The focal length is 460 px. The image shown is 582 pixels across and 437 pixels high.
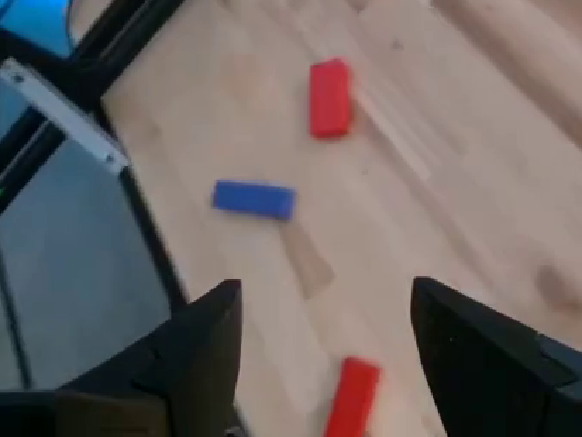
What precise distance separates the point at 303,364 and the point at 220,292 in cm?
27.4

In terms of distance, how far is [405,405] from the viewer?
0.309m

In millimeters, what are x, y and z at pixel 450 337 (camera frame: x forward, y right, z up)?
(85, 30, -22)

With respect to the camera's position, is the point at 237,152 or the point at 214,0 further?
the point at 214,0

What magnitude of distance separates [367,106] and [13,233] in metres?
2.068

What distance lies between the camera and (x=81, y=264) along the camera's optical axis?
170.7cm

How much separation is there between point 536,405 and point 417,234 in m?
0.271

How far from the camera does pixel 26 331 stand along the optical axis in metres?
1.815

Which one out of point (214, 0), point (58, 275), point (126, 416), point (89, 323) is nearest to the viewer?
point (126, 416)

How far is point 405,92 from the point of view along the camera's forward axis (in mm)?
349

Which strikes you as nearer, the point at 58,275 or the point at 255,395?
the point at 255,395

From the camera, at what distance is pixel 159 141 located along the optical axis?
1.570ft

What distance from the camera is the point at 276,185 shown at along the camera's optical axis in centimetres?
39.4

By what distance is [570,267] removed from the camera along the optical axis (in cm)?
27.5

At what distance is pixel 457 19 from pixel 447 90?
0.056m

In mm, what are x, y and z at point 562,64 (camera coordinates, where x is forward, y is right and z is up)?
(297, 178, 101)

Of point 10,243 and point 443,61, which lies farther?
point 10,243

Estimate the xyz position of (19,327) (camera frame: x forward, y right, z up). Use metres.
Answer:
(1.840, -1.106, -0.444)

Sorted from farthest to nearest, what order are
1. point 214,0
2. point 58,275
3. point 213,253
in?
1. point 58,275
2. point 214,0
3. point 213,253

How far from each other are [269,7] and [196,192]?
0.189 metres

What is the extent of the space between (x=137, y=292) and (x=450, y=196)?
0.315 meters

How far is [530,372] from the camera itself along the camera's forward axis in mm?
62

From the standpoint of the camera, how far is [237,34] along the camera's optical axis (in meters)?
0.449
